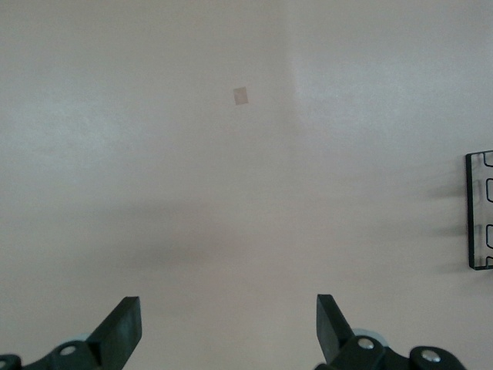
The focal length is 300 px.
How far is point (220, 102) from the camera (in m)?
0.55
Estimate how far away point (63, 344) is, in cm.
10.5
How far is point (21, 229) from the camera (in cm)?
59.8
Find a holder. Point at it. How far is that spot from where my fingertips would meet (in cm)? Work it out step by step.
Where the fingertips would meet: at (230, 301), depth ≈ 16.4 cm
Holder: at (479, 210), depth ≈ 56.3 cm
Ahead = object depth - fingertip depth = 56.3 - 16.4 = 39.9 cm
Right of the fingertips ≈ 44.9 cm
Down from the fingertips ≈ -1.9 cm
Total distance = √(ahead² + right² + down²) = √(39.9² + 44.9² + (-1.9)²) = 60.1 cm
